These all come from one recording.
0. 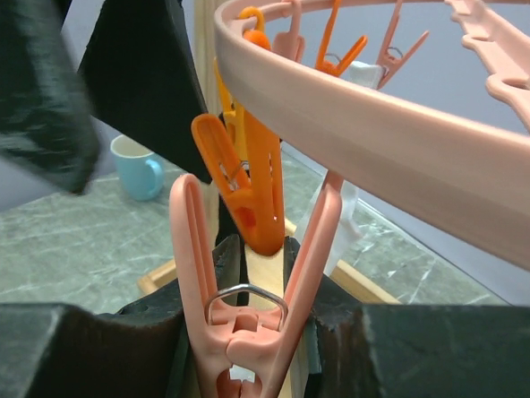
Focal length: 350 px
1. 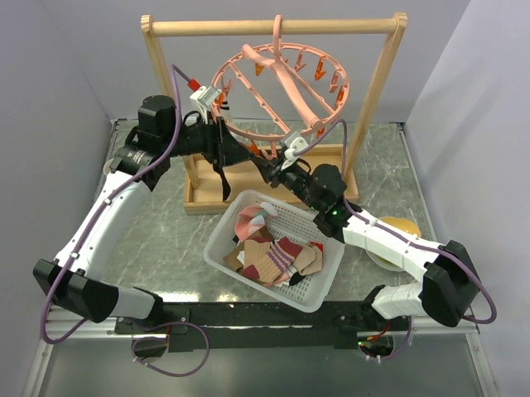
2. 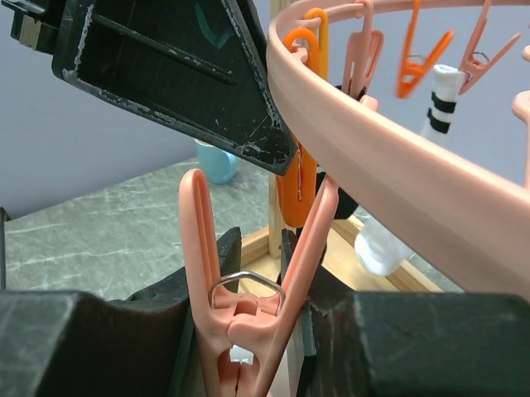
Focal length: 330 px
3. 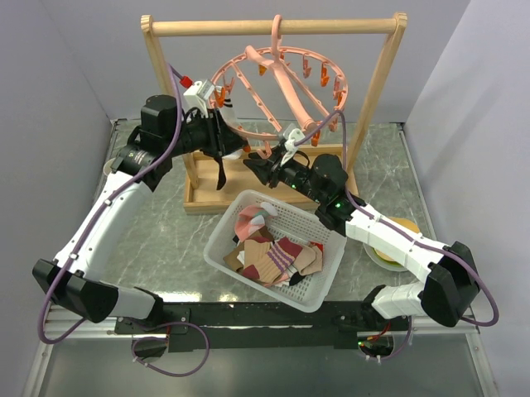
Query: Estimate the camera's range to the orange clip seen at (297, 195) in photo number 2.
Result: Roughly 5.5 in from the viewpoint.
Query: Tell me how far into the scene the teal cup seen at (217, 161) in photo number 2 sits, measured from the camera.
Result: 24.5 in from the camera.
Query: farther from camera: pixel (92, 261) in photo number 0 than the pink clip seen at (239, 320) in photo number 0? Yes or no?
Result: Yes.
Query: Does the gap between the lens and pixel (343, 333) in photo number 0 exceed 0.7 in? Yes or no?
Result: Yes.
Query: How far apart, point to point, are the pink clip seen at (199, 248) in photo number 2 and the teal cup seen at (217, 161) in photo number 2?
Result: Somewhere around 22.2 in.
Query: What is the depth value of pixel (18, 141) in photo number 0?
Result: I'd estimate 3.0 in.
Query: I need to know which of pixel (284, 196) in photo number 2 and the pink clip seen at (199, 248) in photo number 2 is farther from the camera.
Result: Pixel (284, 196) in photo number 2.
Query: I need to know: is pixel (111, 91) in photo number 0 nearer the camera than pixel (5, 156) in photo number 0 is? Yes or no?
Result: No.
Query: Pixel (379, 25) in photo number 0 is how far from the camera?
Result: About 21.0 in.
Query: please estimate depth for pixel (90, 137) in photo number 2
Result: 24.7 in from the camera.
